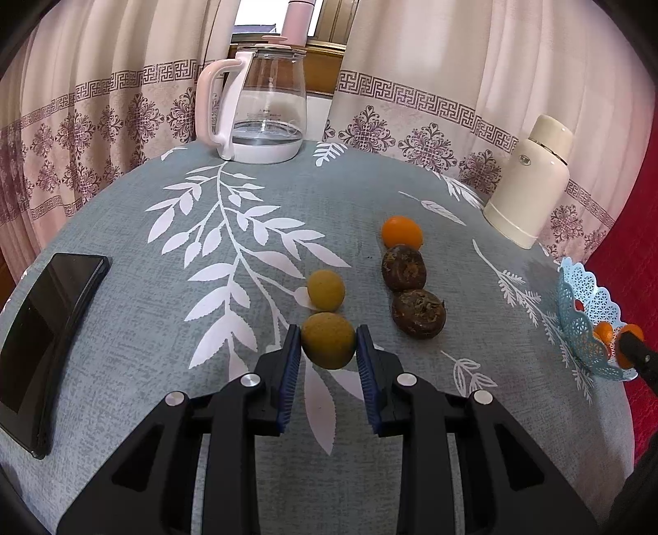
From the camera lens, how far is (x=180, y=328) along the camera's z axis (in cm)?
13.5

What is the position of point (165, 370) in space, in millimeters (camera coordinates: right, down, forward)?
(-89, 56, 113)

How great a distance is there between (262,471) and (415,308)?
5.46 inches

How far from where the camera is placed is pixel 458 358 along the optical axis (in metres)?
0.162

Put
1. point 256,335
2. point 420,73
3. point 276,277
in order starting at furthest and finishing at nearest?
1. point 420,73
2. point 276,277
3. point 256,335

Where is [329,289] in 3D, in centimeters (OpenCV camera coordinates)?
(0.2, 1.3, 16.7)

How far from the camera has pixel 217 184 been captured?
0.882ft

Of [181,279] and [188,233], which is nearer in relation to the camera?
[181,279]

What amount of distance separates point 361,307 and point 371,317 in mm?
11

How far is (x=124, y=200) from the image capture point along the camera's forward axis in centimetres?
20.6

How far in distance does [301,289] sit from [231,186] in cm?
16.9

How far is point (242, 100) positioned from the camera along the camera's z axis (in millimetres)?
293

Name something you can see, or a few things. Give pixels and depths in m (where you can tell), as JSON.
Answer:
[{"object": "kettle", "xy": [263, 107], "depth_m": 0.319}, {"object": "flask", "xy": [531, 181], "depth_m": 0.303}, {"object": "phone", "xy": [45, 329]}]

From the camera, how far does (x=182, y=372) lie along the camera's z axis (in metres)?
0.116

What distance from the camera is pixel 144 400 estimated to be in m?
0.095

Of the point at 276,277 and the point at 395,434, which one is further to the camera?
the point at 276,277

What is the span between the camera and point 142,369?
107mm

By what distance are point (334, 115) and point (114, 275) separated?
0.486 metres
